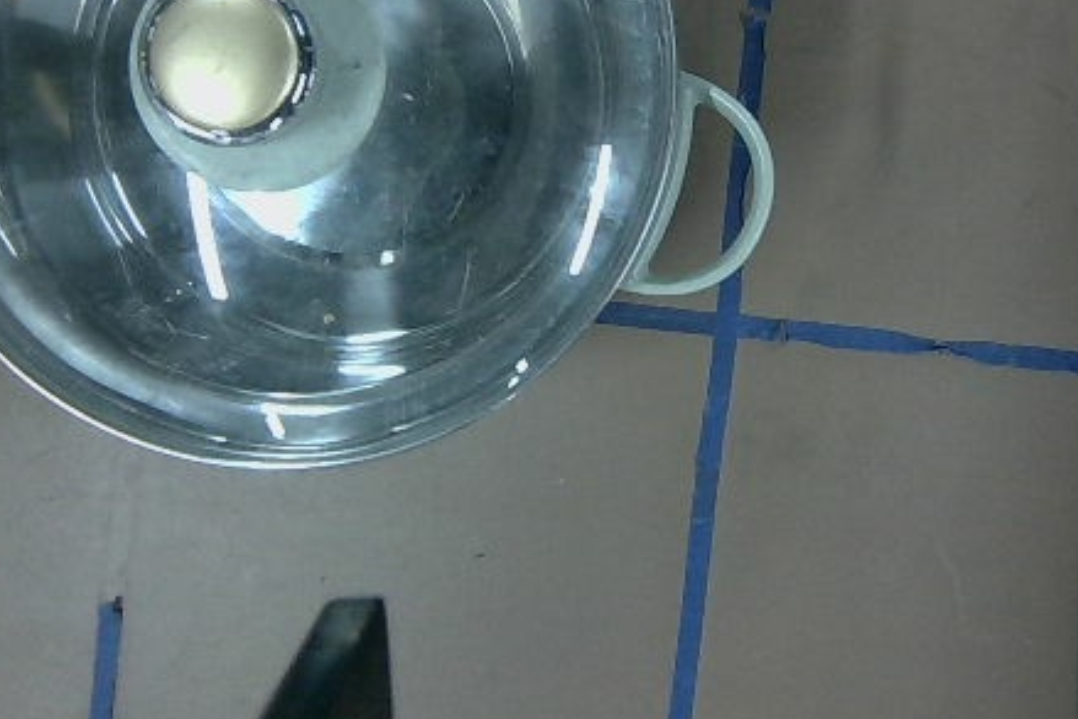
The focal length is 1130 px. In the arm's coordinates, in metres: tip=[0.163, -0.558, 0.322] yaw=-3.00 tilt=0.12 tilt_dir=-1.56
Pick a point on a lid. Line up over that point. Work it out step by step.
Lid: pixel (281, 62)
Going straight down, the gripper lands at: (665, 361)
Gap right in the image ≈ -0.101 m
Gap up in the image ≈ 0.100 m
Image right, in the arm's axes = (cos(yaw), sin(yaw)) = (cos(-3.00), sin(-3.00)) = (-0.990, -0.141)
Image up, in the arm's axes = (-sin(yaw), cos(yaw)) = (0.141, -0.990)
Move = gap right × image right + gap up × image up = -0.101 × (-0.990, -0.141) + 0.100 × (0.141, -0.990) = (0.114, -0.085) m
Goal = tip + move = (0.163, -0.558) + (0.114, -0.085) = (0.277, -0.643) m
Distance to move = √(0.114² + (-0.085)²) = 0.142 m
Lined up before the move (within 0.02 m)? 0.142 ≥ 0.02, so no
